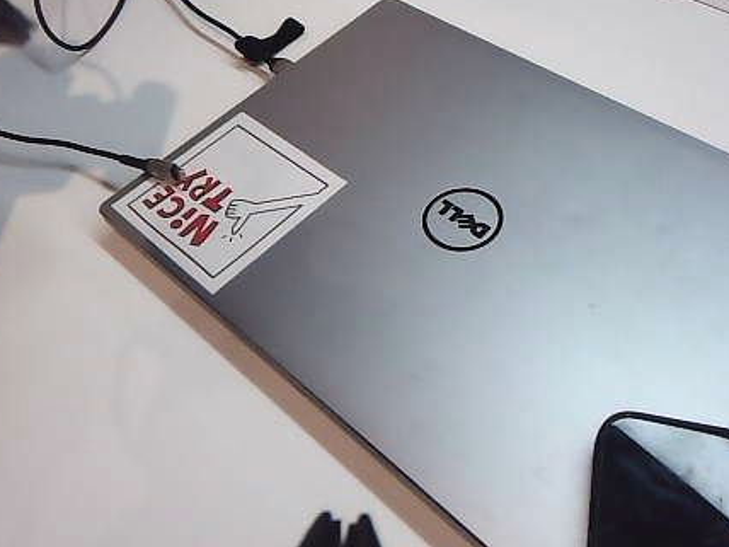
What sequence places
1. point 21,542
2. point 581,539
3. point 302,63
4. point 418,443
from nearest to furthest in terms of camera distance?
point 581,539 → point 418,443 → point 21,542 → point 302,63

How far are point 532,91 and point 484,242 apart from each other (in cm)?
10.9

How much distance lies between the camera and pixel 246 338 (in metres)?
0.363

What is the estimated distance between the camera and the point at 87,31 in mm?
561

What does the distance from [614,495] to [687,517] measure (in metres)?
0.026

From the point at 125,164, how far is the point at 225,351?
13.3 cm

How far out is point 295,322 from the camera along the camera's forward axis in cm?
36.1

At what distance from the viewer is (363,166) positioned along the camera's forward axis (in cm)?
41.2

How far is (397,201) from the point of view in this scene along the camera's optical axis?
0.393 meters

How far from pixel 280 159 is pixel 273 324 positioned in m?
0.106

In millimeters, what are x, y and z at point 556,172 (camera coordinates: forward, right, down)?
(388, 98, -51)

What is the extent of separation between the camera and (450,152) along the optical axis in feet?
1.337

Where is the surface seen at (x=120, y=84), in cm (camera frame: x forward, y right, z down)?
(51.9, -16.0, -12.4)

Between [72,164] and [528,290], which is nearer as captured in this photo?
[528,290]

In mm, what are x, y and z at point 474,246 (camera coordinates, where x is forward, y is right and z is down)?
(369, 53, -13)

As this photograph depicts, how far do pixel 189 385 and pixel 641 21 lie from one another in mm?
347

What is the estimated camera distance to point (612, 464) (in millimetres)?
284

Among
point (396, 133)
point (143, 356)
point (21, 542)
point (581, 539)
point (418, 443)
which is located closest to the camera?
point (581, 539)

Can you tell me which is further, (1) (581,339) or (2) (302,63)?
(2) (302,63)

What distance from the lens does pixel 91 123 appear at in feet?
1.637

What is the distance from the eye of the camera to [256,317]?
1.202 feet

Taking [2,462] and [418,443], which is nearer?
[418,443]

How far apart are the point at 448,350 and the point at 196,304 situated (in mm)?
138
